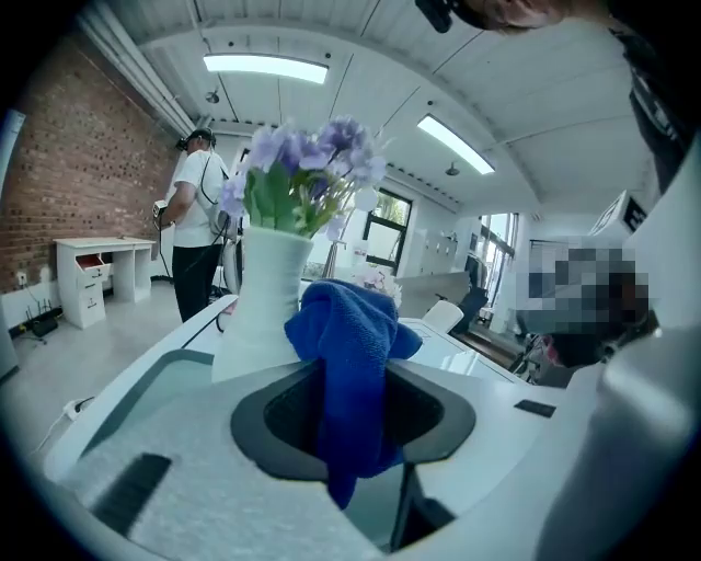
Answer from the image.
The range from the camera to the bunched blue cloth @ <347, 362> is 0.08 meters.
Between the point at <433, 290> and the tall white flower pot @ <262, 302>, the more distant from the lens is the point at <433, 290>.
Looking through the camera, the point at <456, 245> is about 3.16 meters away.
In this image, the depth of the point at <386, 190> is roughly 3.13 meters.
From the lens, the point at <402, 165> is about 2.64 meters away.
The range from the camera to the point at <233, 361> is 0.11 meters.
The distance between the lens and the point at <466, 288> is 3.05 meters.
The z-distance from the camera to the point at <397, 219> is 3.37 meters.
